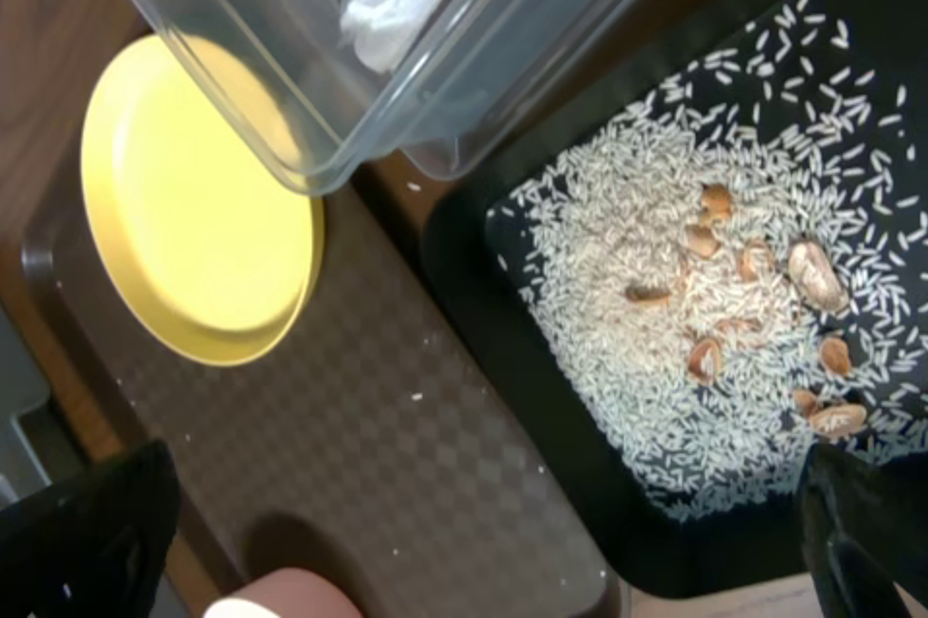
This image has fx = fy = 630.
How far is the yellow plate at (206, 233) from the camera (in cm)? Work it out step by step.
Real size ≈ 17.5 cm
Opposite edges: (87, 116), (291, 323)
Size in pixels = sqrt((291 - 87)^2 + (323 - 116)^2) = 291 px
Depth = focal length * real size / size in pixels = 630 * 17.5 / 291 = 37.9 cm
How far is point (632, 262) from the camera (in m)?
0.260
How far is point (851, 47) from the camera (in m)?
0.209
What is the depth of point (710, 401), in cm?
26.0
